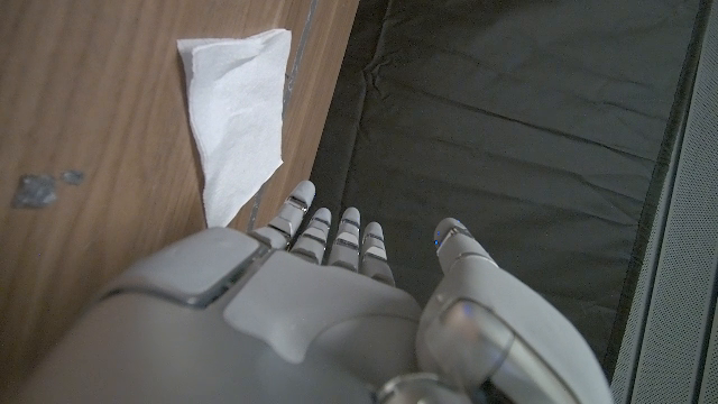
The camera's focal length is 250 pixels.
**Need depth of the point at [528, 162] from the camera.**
613 millimeters

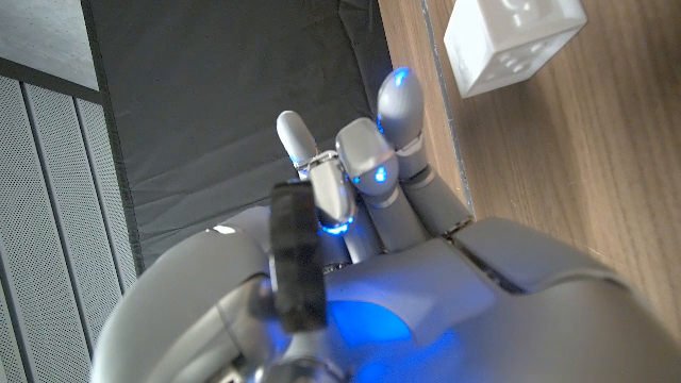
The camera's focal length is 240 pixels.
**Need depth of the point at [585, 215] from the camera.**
168 millimeters

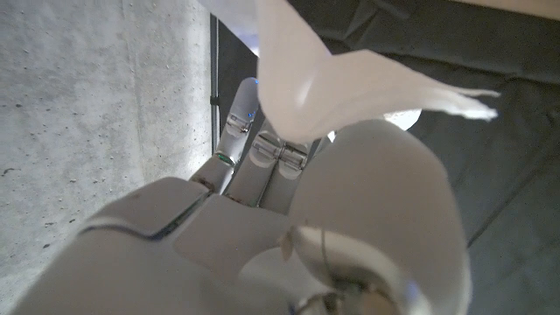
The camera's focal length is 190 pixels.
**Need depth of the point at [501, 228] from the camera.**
413 millimeters

